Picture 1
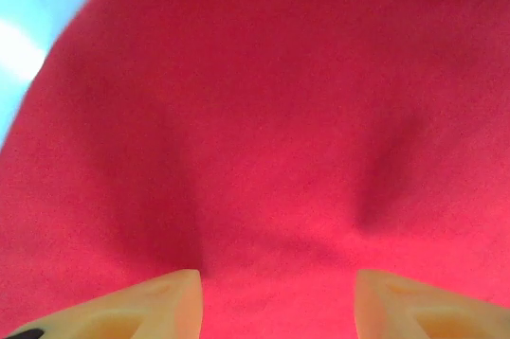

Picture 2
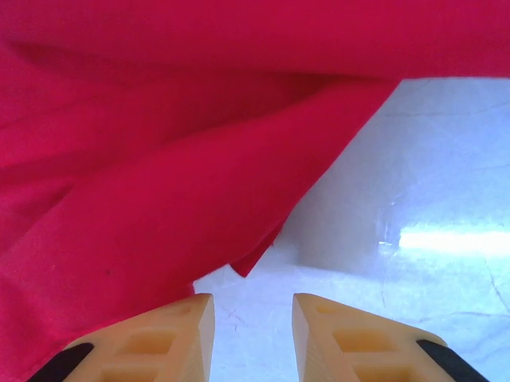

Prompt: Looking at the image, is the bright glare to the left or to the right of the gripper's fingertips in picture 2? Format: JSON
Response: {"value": "right"}

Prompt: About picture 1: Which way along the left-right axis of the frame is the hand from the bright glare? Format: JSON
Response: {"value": "right"}

